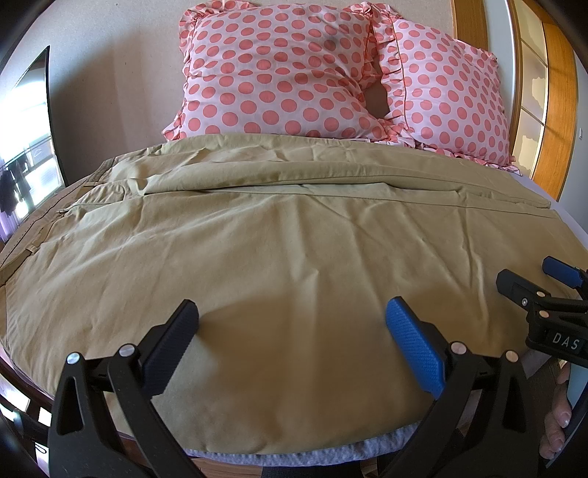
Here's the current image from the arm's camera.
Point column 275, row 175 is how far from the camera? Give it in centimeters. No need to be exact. Estimated at 22 cm.
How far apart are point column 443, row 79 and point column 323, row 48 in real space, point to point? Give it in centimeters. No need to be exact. roughly 28 cm
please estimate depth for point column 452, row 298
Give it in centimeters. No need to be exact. 12 cm, roughly.
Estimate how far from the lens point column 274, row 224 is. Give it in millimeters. That's 181 mm.
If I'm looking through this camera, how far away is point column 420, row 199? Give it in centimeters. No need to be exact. 22 cm or so.
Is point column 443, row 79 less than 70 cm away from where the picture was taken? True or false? true
